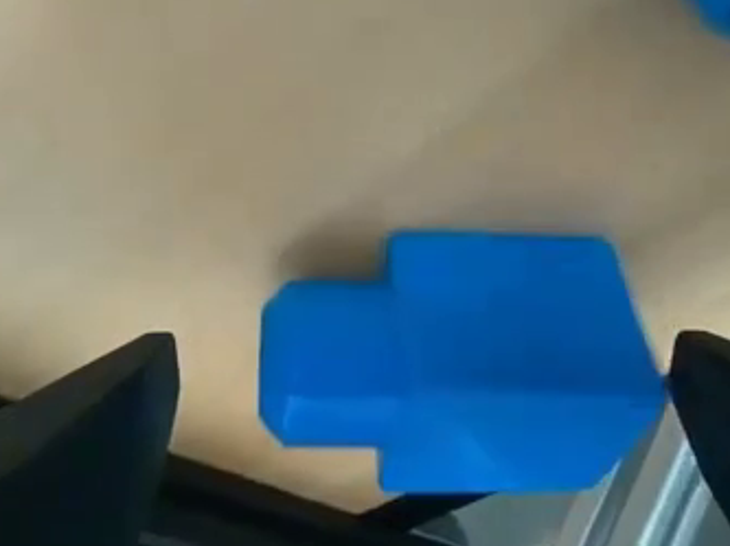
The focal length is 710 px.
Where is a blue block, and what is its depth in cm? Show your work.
Location: (468, 365)
Opposite edges: (261, 362), (652, 362)
Size in the image = 652 − 261 = 391 px
Actual size ≈ 5.6 cm
Distance from the camera = focal length × actual size ÷ size in the image = 710 × 5.6 ÷ 391 = 10.2 cm
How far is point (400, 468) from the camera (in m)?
0.11
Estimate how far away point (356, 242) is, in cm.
11.5
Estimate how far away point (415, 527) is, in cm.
20.1
